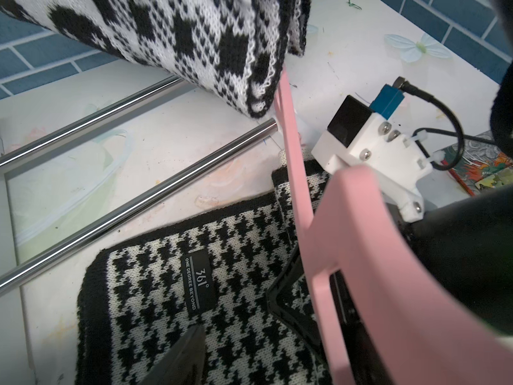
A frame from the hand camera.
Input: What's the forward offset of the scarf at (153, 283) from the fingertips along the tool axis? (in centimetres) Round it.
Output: Close to 10 centimetres.
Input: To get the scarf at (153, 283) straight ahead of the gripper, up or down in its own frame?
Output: Go down.
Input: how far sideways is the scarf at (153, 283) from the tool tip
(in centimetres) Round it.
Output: Around 13 centimetres to the left.
